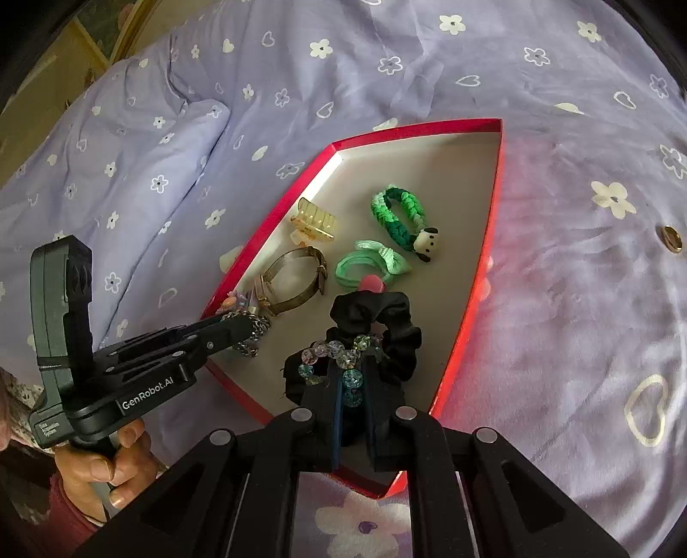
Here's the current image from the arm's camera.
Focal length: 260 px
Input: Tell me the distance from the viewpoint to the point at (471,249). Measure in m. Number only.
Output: 0.150
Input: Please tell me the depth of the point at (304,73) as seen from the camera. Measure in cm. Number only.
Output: 36.5
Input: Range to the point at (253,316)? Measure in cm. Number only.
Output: 18.9
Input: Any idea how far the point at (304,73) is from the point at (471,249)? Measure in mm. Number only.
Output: 473
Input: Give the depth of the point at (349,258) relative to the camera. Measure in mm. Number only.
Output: 183
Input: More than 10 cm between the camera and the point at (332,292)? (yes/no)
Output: yes
